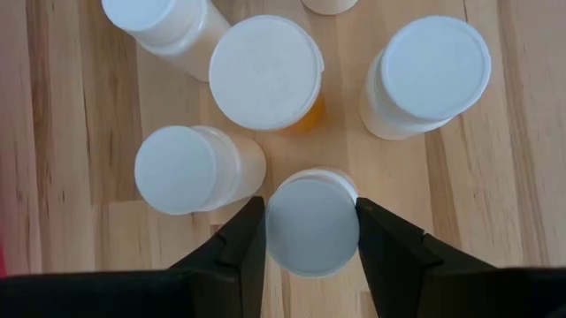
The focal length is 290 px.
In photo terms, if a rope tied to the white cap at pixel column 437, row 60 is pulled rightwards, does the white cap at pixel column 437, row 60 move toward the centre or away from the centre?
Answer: away from the centre
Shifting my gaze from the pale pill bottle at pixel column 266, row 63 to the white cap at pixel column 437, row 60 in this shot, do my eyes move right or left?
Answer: right
